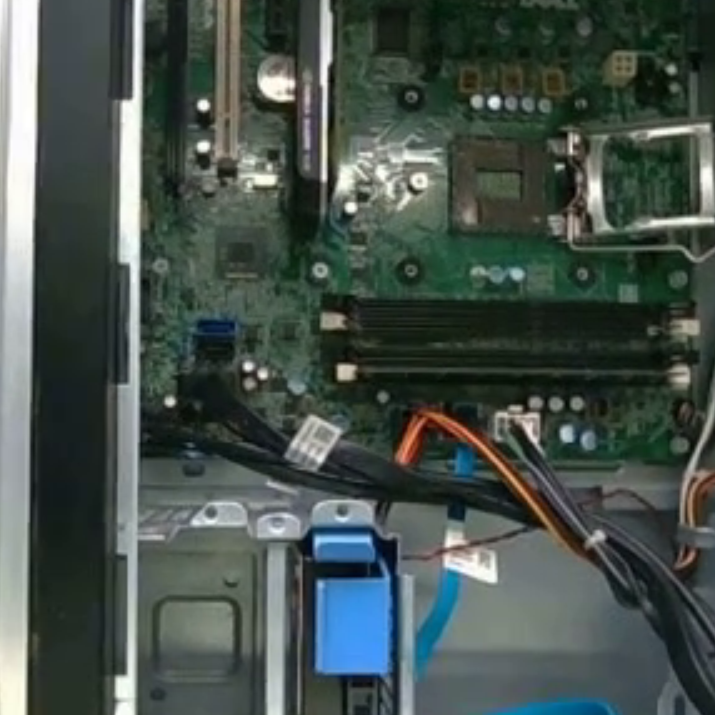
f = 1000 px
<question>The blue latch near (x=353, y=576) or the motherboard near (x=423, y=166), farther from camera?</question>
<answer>the motherboard</answer>
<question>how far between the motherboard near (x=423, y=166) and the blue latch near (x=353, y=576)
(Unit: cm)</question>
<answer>21.3 cm</answer>
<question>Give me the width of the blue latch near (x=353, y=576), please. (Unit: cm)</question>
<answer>2.2 cm</answer>
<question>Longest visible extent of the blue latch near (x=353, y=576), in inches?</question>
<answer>1.6 in</answer>
